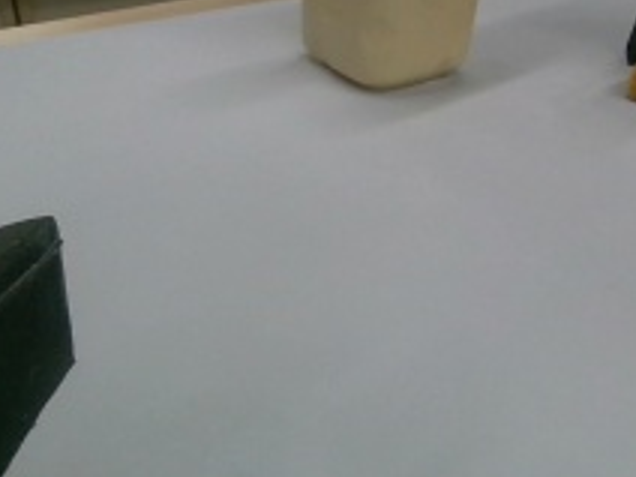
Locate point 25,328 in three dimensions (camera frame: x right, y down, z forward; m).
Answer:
(-0.037, 0.011, 0.082)

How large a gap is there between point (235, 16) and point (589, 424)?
357 millimetres

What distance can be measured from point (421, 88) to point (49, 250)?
311 mm

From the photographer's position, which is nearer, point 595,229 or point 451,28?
point 595,229

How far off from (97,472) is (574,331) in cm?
15.5

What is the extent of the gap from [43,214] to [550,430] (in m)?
0.200

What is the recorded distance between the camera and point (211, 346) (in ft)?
0.684

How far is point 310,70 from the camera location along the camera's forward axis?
1.253ft

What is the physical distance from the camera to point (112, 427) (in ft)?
0.600

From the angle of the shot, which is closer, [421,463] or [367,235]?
[421,463]

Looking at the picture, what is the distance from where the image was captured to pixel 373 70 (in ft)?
1.153

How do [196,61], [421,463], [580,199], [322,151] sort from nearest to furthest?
[421,463], [580,199], [322,151], [196,61]

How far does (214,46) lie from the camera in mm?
401

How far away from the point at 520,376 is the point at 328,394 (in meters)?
0.061

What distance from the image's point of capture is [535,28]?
464 mm

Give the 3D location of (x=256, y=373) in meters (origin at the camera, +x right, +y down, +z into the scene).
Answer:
(-0.019, 0.041, 0.201)

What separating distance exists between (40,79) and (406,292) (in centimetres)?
24.5

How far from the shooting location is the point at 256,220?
262 millimetres

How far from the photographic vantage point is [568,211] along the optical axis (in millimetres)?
279

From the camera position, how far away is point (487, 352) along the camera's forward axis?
21.3 cm

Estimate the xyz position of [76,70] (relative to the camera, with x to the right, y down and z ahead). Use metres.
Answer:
(-0.138, -0.096, 0.365)

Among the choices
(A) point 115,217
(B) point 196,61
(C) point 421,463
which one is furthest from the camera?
(B) point 196,61

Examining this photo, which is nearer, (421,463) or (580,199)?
(421,463)
